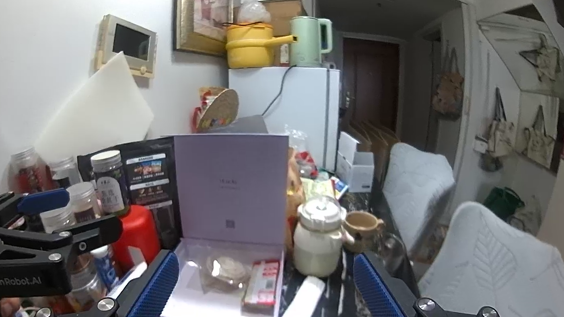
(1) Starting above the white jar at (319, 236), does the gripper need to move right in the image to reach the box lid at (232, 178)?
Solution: no
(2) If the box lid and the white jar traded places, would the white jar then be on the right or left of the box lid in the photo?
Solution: left
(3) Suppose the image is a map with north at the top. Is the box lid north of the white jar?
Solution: yes
